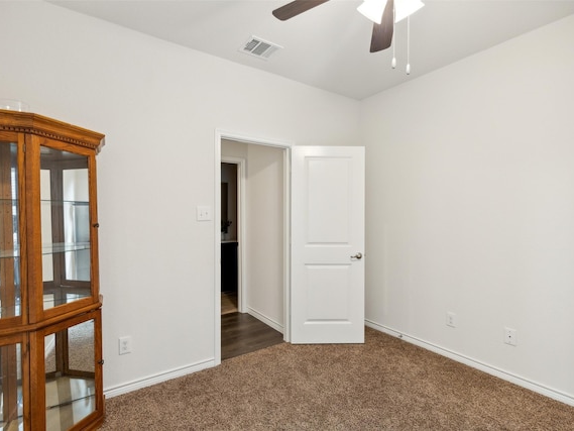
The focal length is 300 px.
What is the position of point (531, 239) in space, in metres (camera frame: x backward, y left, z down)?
(-2.29, -1.84, 0.18)

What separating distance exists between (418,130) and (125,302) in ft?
9.99

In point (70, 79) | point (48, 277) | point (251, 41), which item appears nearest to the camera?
point (48, 277)

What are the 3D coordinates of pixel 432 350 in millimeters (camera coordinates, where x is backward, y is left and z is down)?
(-2892, -1388, 1295)

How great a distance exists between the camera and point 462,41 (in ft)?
7.81

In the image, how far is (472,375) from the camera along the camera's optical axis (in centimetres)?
246

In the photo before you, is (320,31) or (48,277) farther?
(320,31)

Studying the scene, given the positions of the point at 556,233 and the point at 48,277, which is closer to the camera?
the point at 48,277

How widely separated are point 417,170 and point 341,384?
2.10 m

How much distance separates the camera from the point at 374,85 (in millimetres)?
3192

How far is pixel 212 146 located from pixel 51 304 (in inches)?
62.5

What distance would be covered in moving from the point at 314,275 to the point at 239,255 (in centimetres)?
136

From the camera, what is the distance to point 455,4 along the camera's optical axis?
195cm

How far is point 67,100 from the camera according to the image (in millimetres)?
1955

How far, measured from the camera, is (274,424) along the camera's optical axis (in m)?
1.88

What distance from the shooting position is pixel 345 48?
2.46m

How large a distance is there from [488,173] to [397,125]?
104 cm

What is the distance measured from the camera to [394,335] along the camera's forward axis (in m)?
3.23

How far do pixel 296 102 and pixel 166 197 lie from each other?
1643 millimetres

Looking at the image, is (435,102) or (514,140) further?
(435,102)

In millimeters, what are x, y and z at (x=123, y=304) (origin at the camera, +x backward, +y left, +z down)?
(-2182, 1212, 657)

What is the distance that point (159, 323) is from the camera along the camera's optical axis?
7.69ft

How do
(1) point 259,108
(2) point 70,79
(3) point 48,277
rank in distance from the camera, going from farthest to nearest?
1. (1) point 259,108
2. (2) point 70,79
3. (3) point 48,277
